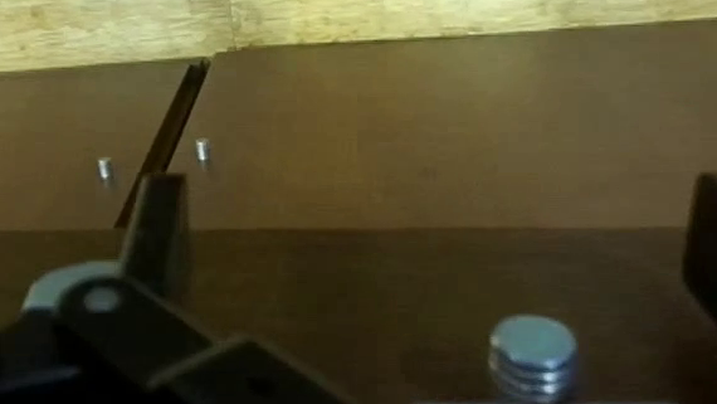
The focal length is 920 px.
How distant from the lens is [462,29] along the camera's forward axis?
3.940 feet

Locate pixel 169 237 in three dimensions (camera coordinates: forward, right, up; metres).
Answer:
(0.135, -0.028, -0.005)

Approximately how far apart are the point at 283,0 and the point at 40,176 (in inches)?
17.71

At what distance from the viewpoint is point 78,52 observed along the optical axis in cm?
118.8

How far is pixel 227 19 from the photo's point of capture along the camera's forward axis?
1.180 meters

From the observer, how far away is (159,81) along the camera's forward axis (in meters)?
1.114

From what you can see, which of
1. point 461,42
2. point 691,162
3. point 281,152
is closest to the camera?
point 691,162

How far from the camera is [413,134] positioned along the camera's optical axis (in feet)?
2.846

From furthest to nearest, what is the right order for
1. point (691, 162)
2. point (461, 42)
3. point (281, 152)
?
point (461, 42), point (281, 152), point (691, 162)

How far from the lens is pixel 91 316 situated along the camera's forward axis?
11.1 centimetres

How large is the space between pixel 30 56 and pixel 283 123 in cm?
46.9

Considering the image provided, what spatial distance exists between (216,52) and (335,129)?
0.370 metres

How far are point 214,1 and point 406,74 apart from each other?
0.293m

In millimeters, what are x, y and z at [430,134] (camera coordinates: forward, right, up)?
(865, 66, 64)

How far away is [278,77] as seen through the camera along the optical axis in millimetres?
1064

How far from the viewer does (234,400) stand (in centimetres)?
9.1

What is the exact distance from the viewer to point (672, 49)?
42.77 inches

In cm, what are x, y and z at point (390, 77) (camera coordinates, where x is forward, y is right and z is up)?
(104.1, 3.5, 14.1)

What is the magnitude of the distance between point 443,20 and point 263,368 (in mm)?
1132

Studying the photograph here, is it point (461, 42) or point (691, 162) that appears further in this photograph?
point (461, 42)

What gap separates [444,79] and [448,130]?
158 mm
